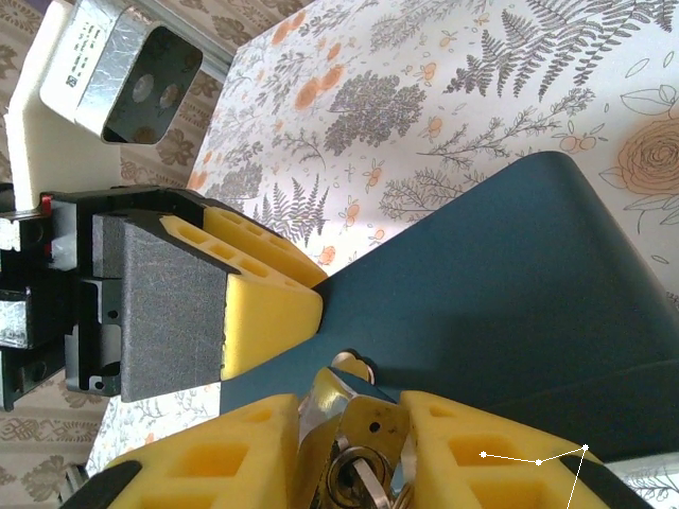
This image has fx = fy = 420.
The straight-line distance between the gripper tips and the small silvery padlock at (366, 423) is 1.4 cm.
